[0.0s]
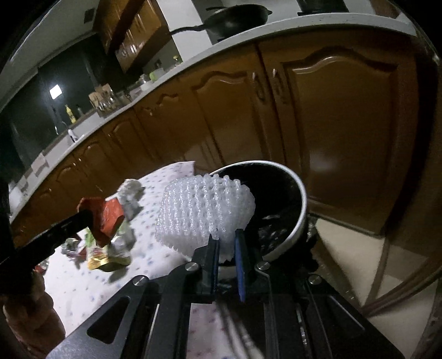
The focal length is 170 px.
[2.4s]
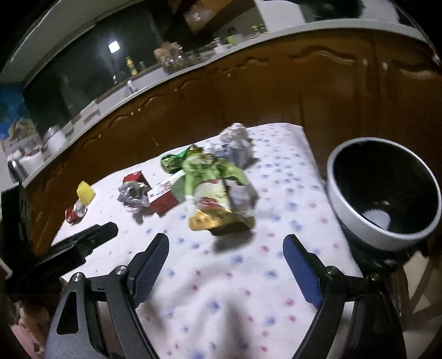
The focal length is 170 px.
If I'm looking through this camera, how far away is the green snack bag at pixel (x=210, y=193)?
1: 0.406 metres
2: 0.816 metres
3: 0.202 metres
3: 0.202 metres
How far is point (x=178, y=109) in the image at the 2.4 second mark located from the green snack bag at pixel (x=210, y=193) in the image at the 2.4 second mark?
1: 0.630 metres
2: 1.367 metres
2: 1.367 metres
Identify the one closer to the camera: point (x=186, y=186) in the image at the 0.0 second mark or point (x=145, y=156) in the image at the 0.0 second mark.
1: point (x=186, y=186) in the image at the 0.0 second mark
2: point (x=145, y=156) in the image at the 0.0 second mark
1: point (x=186, y=186) in the image at the 0.0 second mark
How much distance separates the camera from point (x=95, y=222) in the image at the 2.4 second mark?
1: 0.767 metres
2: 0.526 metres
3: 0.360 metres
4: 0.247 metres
3: 0.360 metres
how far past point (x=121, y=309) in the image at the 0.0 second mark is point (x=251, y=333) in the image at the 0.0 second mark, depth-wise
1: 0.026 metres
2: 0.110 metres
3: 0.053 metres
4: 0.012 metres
2: 0.110 metres
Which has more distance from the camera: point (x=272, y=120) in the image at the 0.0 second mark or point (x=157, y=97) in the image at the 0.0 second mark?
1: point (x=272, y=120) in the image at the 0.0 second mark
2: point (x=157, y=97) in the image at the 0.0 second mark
2: point (x=157, y=97) in the image at the 0.0 second mark
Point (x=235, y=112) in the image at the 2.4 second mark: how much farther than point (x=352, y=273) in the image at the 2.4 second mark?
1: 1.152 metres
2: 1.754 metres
1: 1.152 metres
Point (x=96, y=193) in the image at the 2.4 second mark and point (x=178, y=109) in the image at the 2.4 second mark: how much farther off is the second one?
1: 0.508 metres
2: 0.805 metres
2: 0.805 metres
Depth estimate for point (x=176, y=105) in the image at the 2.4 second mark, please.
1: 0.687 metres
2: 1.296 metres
2: 1.296 metres
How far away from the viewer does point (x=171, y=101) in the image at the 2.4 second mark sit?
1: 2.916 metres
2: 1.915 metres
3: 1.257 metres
3: 1.257 metres
